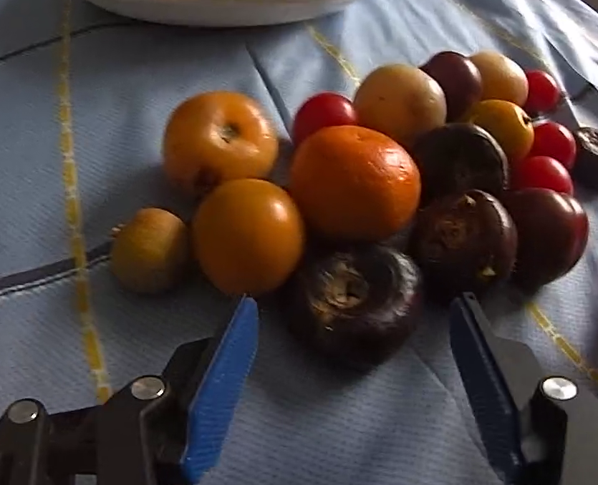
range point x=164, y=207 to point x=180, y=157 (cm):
2.7
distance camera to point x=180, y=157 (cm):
15.1
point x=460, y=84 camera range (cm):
19.9
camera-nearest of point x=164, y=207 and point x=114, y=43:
point x=164, y=207
